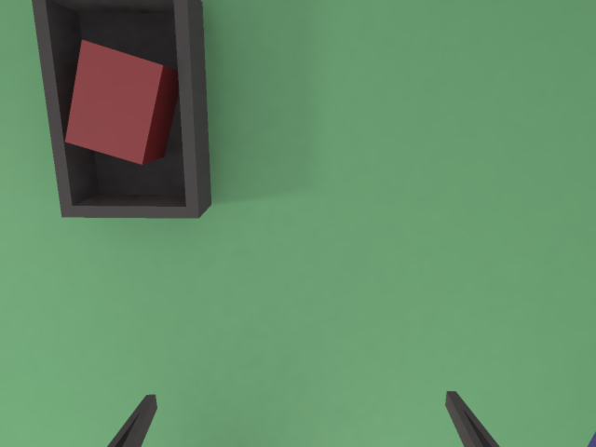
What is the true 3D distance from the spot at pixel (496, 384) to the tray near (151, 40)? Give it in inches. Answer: Around 12.6 inches, point to point.
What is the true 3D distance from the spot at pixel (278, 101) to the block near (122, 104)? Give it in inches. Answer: Around 3.4 inches, point to point.
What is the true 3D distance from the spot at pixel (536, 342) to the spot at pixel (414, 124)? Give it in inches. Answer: Around 6.9 inches, point to point.
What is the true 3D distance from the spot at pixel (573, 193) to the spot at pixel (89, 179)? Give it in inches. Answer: Around 11.7 inches, point to point.
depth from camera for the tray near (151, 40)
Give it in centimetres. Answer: I'd estimate 24.2 centimetres.
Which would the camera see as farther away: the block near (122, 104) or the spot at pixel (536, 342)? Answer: The spot at pixel (536, 342), by depth.
